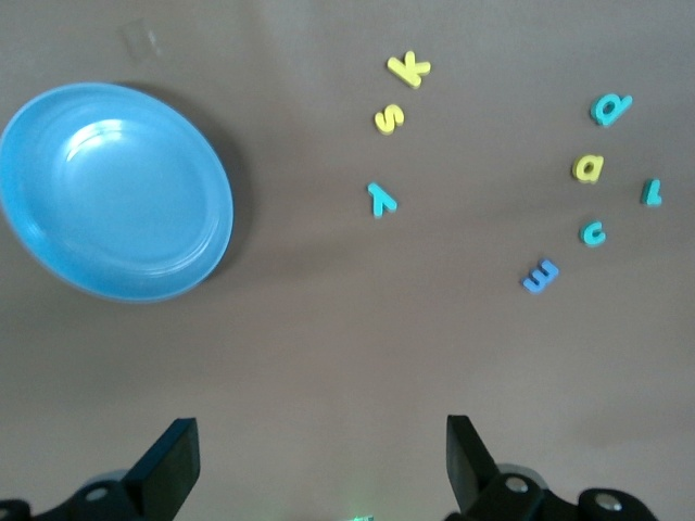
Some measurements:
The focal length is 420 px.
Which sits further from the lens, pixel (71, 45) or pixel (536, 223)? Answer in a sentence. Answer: The farther one is pixel (536, 223).
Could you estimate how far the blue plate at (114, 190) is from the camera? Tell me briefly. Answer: Estimated at 38.4 cm.
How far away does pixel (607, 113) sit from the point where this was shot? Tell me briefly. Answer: 38.7 cm from the camera.
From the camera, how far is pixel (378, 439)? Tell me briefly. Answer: 55.0 cm, roughly.
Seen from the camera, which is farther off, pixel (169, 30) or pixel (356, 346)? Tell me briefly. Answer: Pixel (356, 346), I'd say.
